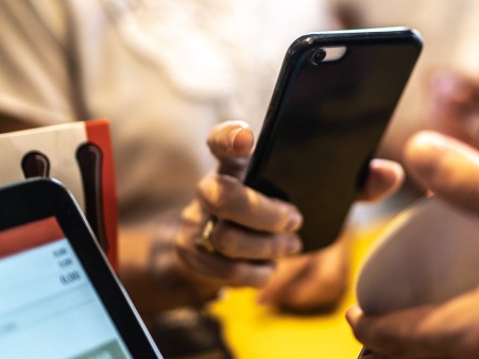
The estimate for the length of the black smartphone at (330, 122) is 13.5 cm.
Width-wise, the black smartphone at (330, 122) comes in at 6.7 cm.
